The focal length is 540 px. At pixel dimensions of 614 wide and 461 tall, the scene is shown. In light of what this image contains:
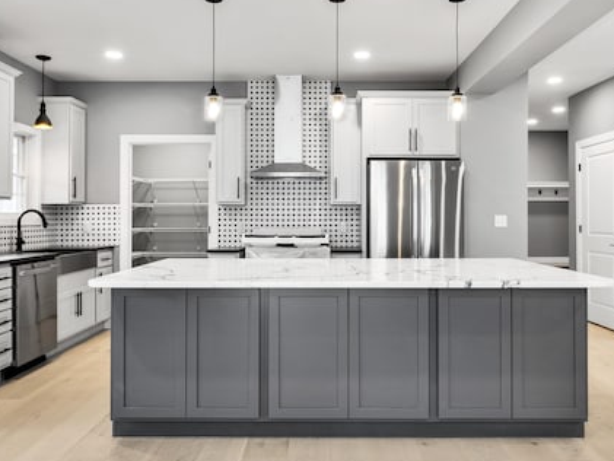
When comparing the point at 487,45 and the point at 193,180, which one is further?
the point at 193,180

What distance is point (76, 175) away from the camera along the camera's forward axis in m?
5.54

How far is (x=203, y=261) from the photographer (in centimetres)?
364

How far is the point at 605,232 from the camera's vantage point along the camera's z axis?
222 inches

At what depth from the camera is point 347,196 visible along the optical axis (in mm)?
5338

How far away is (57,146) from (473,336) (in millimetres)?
4464

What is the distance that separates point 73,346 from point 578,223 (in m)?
5.58

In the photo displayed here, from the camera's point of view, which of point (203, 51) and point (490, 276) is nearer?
point (490, 276)

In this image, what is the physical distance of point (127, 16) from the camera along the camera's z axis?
3931mm

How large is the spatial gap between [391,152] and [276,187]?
1.27 meters

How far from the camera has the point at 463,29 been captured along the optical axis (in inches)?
162

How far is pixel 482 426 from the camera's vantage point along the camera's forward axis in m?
2.81

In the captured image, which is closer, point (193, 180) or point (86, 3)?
point (86, 3)

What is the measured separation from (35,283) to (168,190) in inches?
146

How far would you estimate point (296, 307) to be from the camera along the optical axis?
2812mm

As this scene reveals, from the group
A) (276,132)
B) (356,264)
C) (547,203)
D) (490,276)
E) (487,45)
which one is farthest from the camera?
(547,203)

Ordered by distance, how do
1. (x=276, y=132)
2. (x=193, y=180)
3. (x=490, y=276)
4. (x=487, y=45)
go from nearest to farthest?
(x=490, y=276)
(x=487, y=45)
(x=276, y=132)
(x=193, y=180)

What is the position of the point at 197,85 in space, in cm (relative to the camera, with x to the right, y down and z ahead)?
(-116, -155, 571)

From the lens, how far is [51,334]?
14.4 ft

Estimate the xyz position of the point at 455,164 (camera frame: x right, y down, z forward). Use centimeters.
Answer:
(137, -61, 490)

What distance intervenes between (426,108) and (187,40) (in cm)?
229

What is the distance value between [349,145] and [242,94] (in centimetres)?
131

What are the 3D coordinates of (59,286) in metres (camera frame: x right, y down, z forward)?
(-2.05, 0.46, 4.51)
